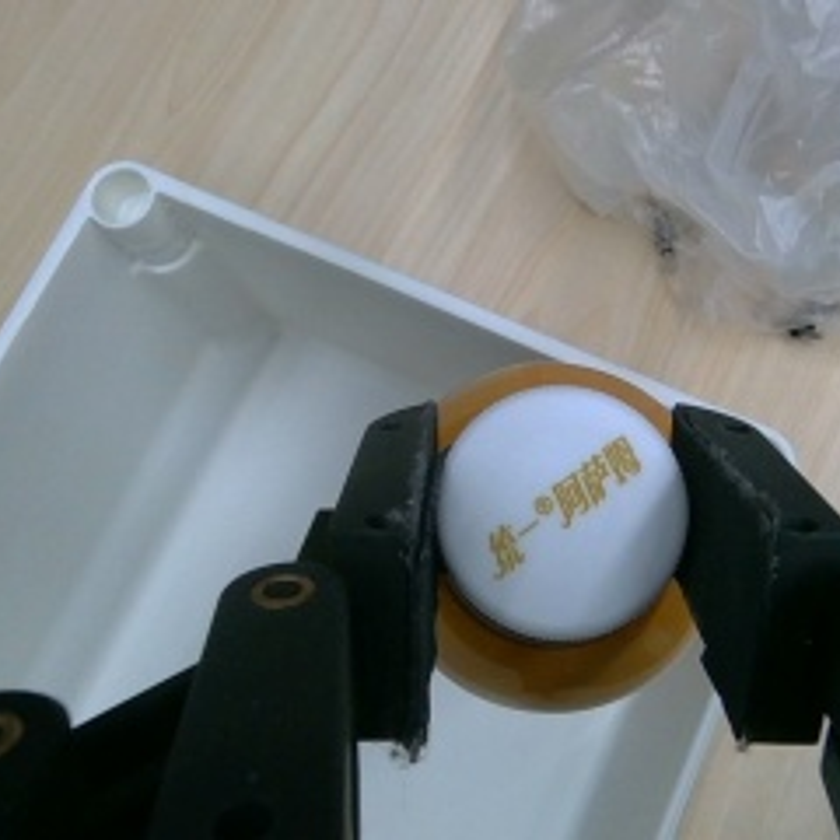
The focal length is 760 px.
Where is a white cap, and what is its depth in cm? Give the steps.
Location: (565, 512)
Endpoints: (563, 386), (563, 642)
Apparent size = 642 − 386 = 256 px
Real size ≈ 2.9 cm
Depth = focal length × real size / apparent size = 760 × 2.9 / 256 = 8.6 cm
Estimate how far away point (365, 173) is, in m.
0.28
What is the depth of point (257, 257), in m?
0.21
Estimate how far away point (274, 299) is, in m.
0.24
